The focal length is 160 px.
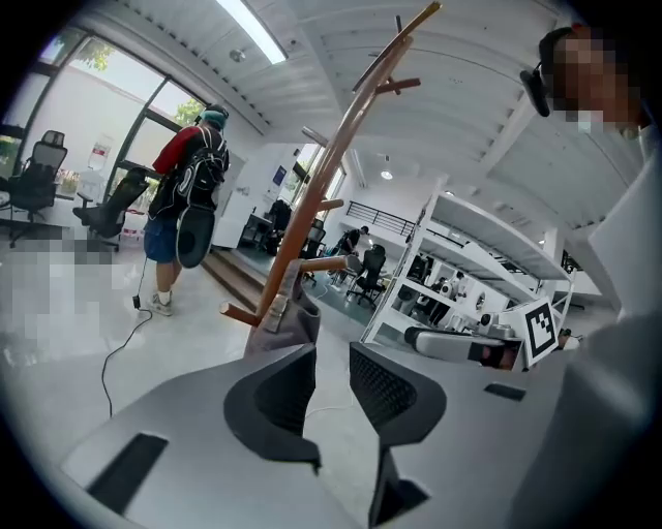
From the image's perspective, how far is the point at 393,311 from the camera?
1.650m

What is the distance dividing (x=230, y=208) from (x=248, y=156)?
1211 mm

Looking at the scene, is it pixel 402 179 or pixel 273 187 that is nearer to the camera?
pixel 273 187

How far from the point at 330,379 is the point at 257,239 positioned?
3.573 m

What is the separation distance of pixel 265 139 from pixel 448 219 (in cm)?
367.2

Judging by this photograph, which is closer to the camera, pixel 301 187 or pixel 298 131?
pixel 298 131

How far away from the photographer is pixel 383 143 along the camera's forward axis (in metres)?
1.827

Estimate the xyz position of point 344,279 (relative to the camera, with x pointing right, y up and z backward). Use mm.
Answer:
(389, -370, -4144)

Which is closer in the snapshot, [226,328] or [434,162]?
[226,328]

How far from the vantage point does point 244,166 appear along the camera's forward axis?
8.211 ft

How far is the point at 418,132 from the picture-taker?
60.52 inches

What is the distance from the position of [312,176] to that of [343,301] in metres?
2.476

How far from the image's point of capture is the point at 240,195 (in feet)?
8.035

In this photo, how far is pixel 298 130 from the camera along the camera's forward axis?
2.301 metres

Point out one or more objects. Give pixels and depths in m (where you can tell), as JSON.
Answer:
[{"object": "bag", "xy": [294, 320], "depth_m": 0.208}, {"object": "backpack", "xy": [188, 201]}]

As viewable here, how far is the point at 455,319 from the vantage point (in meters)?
3.815

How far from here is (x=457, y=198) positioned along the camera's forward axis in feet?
3.568

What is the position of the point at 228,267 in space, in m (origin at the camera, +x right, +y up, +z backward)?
(-1.607, -0.021, -2.199)
